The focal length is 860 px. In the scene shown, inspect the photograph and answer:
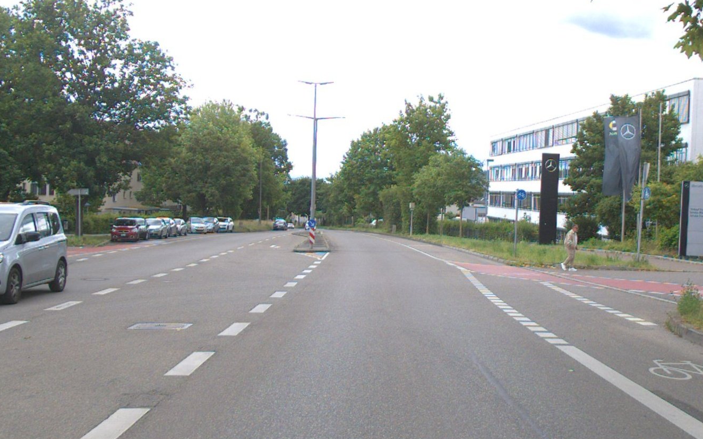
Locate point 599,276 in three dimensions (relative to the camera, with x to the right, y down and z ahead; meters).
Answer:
(7.40, 1.62, 25.27)

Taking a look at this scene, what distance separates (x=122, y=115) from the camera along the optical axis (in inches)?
2284

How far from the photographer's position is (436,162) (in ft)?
219

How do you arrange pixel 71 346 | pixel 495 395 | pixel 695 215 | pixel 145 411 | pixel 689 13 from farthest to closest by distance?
pixel 695 215
pixel 71 346
pixel 689 13
pixel 495 395
pixel 145 411

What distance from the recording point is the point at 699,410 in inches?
274

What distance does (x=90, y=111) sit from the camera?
175 ft

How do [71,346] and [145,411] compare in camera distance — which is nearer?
[145,411]

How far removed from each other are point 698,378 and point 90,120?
50848mm

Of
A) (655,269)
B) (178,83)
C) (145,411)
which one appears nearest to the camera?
(145,411)

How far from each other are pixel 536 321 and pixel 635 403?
20.3ft

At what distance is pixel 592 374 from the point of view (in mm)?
8592

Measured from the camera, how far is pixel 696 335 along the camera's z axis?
11.3 meters

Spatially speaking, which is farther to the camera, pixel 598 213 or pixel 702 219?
pixel 598 213

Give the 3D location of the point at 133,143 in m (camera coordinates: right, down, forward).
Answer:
(-14.44, -4.83, 57.41)

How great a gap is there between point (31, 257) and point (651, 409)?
12.7 metres

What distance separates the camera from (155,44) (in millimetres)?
59705

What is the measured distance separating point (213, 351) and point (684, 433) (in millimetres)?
5534

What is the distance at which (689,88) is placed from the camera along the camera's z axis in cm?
6241

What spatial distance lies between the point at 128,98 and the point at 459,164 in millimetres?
22360

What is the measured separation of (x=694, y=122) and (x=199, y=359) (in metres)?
58.8

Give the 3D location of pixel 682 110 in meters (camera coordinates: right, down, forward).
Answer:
(24.69, -7.74, 63.07)

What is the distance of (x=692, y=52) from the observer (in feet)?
31.6

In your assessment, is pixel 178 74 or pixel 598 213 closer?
pixel 598 213
